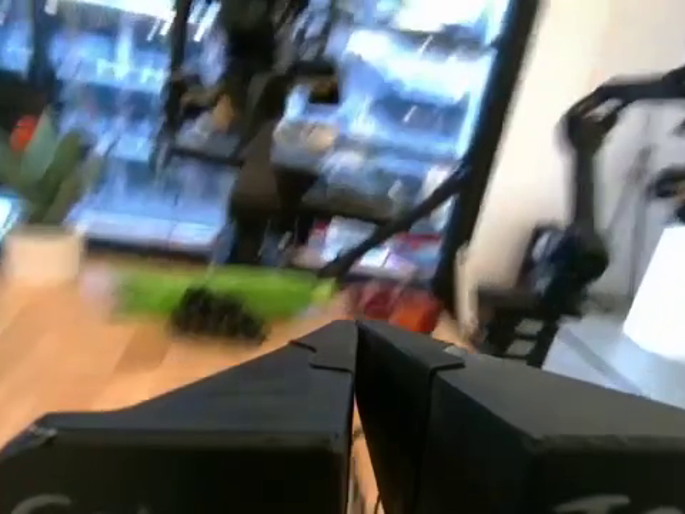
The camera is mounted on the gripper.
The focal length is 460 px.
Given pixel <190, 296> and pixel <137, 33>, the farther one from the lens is pixel <137, 33>.
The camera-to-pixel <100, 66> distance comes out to 2.38 m.
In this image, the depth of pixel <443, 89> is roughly 2.66 m.
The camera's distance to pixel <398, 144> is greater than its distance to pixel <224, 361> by 2.20 m.
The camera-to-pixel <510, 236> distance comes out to 3.02 m.
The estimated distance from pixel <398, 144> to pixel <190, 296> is 2.33 m.
